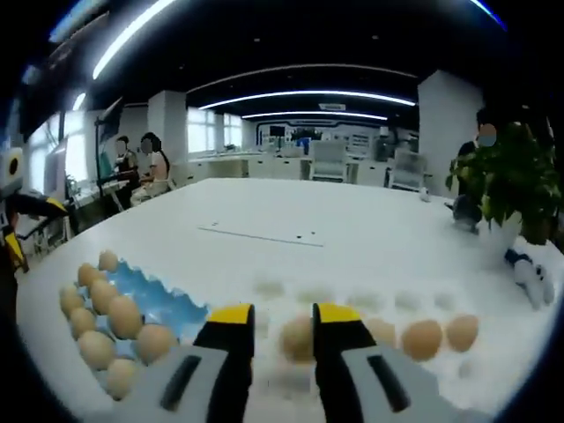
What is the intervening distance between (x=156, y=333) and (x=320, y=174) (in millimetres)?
2422

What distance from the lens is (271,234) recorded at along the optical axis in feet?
1.209

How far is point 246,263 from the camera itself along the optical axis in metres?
0.281

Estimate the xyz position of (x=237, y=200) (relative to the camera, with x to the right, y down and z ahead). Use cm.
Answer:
(-15.4, -5.9, 60.2)

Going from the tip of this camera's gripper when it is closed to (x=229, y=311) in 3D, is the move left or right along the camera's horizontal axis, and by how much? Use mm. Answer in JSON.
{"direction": "left", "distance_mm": 42}

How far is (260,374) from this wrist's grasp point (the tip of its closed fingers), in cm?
7.0

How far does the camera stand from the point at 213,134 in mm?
5408

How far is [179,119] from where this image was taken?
3.446 metres

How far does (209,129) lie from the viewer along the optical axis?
5.186 m

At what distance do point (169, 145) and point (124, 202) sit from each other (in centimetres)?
238.6

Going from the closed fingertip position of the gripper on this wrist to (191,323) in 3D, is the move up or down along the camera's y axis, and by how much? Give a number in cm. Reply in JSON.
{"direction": "down", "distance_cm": 4.7}

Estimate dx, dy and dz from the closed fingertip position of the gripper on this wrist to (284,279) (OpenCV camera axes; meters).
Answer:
(-0.011, 0.029, 0.117)

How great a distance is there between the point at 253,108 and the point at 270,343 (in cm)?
642.8

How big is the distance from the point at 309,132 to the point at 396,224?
17.171 feet

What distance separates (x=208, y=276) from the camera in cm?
24.6

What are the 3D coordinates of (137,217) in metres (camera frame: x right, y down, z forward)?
(-0.475, -0.004, 0.467)

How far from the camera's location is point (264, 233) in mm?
375

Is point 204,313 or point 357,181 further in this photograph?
point 357,181

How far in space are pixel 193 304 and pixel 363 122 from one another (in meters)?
6.445

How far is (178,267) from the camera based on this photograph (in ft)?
0.848

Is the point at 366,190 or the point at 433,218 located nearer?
the point at 433,218

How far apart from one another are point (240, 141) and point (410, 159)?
5.265m

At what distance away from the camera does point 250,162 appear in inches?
102.45

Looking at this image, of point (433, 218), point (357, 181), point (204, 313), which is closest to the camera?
point (204, 313)

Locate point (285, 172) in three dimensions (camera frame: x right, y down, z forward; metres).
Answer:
(0.028, -0.633, 2.498)

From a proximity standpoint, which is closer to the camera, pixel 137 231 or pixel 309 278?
pixel 309 278

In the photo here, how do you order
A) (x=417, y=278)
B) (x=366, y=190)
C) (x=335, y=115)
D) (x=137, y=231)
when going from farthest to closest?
1. (x=335, y=115)
2. (x=366, y=190)
3. (x=137, y=231)
4. (x=417, y=278)
